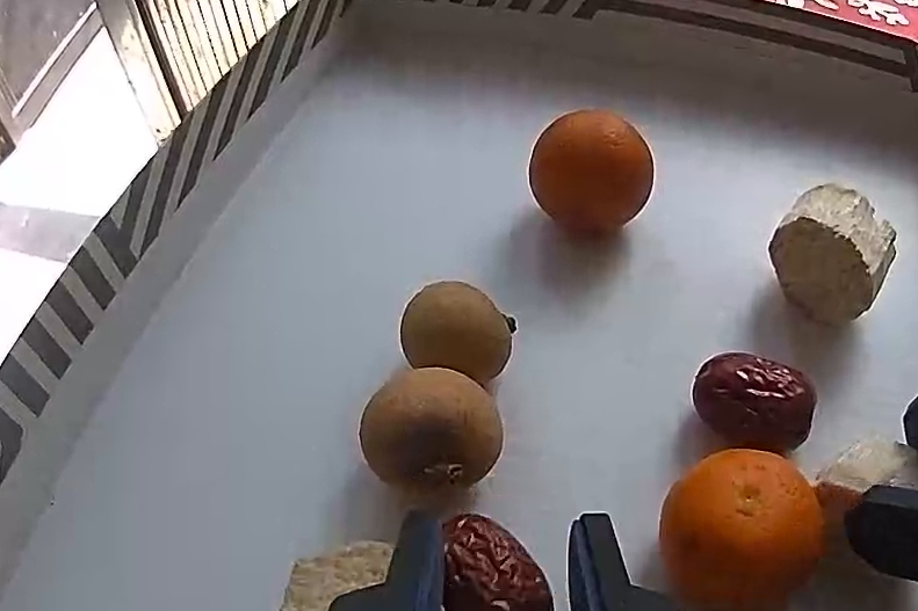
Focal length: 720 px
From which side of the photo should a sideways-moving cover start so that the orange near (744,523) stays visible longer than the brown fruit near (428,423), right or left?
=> Left
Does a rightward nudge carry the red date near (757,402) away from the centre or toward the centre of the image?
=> Away from the centre
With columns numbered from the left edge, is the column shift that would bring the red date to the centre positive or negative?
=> Negative
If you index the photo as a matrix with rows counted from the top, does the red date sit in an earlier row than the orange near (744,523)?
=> Yes
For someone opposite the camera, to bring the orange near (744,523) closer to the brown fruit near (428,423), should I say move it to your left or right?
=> Right
